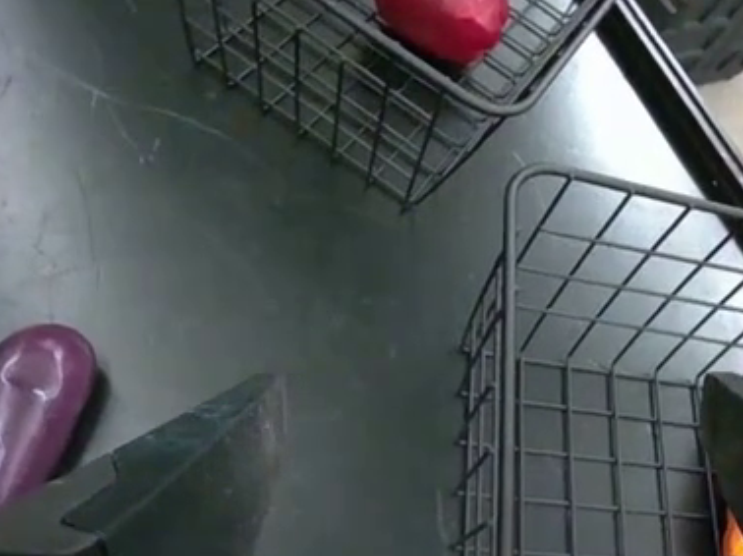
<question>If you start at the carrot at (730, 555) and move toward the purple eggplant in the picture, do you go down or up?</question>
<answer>up</answer>
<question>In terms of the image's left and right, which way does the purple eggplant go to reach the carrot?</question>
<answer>right</answer>
